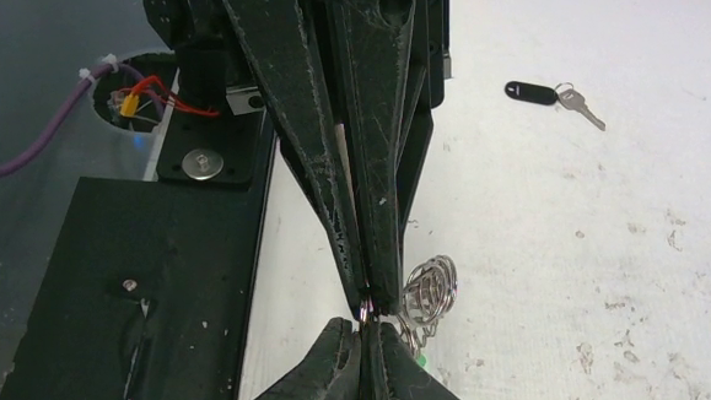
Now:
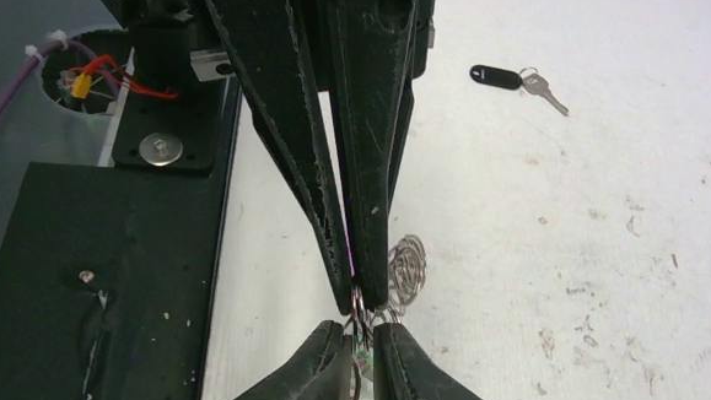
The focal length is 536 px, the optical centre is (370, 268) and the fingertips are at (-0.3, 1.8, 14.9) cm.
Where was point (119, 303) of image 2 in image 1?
[160, 312]
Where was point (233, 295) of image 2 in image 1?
[270, 305]
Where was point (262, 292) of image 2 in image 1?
[297, 303]
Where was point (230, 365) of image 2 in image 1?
[265, 373]
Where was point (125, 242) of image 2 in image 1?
[167, 253]
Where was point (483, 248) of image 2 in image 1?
[518, 261]
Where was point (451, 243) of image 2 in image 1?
[486, 256]
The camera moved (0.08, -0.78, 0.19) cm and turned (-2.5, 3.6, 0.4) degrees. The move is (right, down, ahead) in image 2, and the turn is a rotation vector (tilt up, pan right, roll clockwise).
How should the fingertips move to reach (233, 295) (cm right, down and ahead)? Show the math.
In image 1: (270, 305)
Lens distortion: small
Corrected for the turn = (270, 305) rotated by (2.5, -3.6, -0.4) degrees = (235, 283)
Parallax in y = 283 - 295 = -12 px
Pixels from centre = 283 - 268 = 15 px
Depth = (focal length * move down - pixels from centre * move ahead) / parallax = (536 * (-0.78) - 15 * 0.19) / (-12) = (-418.08 - 2.85) / (-12) = -420.93 / (-12) = 35.1 cm
Right of the camera = (x - centre x) * depth / focal length = (233 - 370) * 35.1 / 536 = -9.0 cm
Down from the camera = (y - centre y) * depth / focal length = (295 - 268) * 35.1 / 536 = 1.8 cm
From the fingertips = (right, down, depth) - fingertips = (-9.0, 1.8, 35.1) - (-0.3, 1.8, 14.9) = (-8.7, 0.0, 20.2) cm
Would closing now pinch that exact spot? no
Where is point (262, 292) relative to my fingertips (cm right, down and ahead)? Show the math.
In image 1: (297, 303)
Lens distortion: small
Corrected for the turn = (297, 303) rotated by (2.5, -3.6, -0.4) degrees = (263, 280)
Parallax in y = 280 - 292 = -12 px
Pixels from centre = 280 - 268 = 12 px
Depth = (focal length * move down - pixels from centre * move ahead) / parallax = (536 * (-0.78) - 12 * 0.19) / (-12) = (-418.08 - 2.28) / (-12) = -420.36 / (-12) = 35.0 cm
Right of the camera = (x - centre x) * depth / focal length = (262 - 370) * 35.0 / 536 = -7.1 cm
Down from the camera = (y - centre y) * depth / focal length = (292 - 268) * 35.0 / 536 = 1.6 cm
From the fingertips = (right, down, depth) - fingertips = (-7.1, 1.6, 35.0) - (-0.3, 1.8, 14.9) = (-6.8, -0.2, 20.1) cm
Would closing now pinch that exact spot? no
